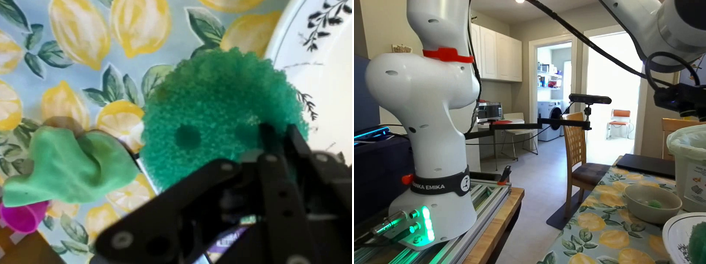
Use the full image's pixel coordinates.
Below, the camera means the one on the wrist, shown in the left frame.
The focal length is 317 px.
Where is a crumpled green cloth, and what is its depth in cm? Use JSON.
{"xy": [71, 164], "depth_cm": 39.5}
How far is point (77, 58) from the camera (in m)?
0.37
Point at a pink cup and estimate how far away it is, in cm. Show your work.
Location: (23, 216)
Endpoints: (0, 218), (43, 217)
Apparent size = √((43 − 0)² + (218 − 217)²) = 43 px
Real size ≈ 6.5 cm
Distance = focal length × real size / apparent size = 317 × 6.5 / 43 = 47.9 cm
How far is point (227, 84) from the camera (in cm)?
16.8
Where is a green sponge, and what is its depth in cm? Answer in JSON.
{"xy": [221, 95], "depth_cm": 16.8}
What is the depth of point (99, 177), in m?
0.40
